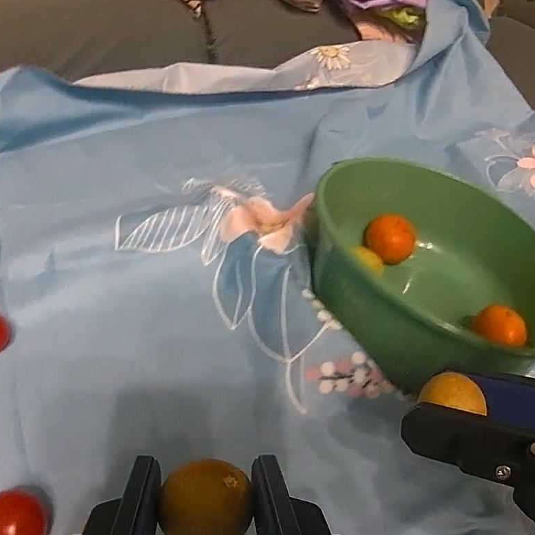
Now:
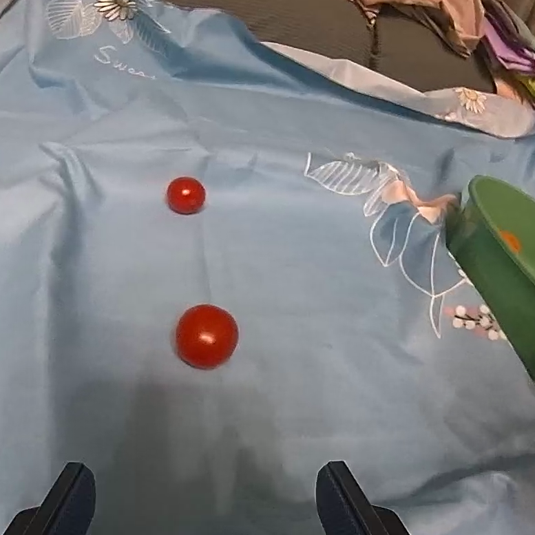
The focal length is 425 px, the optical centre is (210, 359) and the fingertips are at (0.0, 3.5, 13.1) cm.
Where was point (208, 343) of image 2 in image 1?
[11, 534]
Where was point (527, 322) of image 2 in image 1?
[418, 355]
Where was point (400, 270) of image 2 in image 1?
[249, 331]
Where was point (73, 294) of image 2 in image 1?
out of view
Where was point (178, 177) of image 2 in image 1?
out of view
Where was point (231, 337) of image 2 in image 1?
[41, 514]
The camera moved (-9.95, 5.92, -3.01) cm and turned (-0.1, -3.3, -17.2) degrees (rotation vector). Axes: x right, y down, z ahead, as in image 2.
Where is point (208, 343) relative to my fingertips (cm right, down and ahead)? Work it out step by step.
Same point in image 1: (11, 534)
Lens distortion: too large to triangulate
Estimated depth ~ 20.1 cm
Right of the camera = (x - centre x) * depth / focal length = (208 - 210) * 20.1 / 425 = -0.1 cm
Down from the camera = (y - centre y) * depth / focal length = (343 - 359) * 20.1 / 425 = -0.8 cm
From the fingertips = (right, down, depth) - fingertips = (-0.1, -0.8, 20.1) - (0.0, 3.5, 13.1) = (-0.1, -4.3, 7.0) cm
If I closed now, would that point be between the fingertips? no
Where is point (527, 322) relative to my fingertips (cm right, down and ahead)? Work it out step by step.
Same point in image 1: (418, 355)
Lens distortion: too large to triangulate
Estimated depth ~ 23.6 cm
Right of the camera ~ 22.2 cm
Down from the camera ~ -2.6 cm
From the fingertips = (right, down, depth) - fingertips = (22.2, -2.6, 23.6) - (0.0, 3.5, 13.1) = (22.2, -6.1, 10.5) cm
If I closed now, would that point be between the fingertips? no
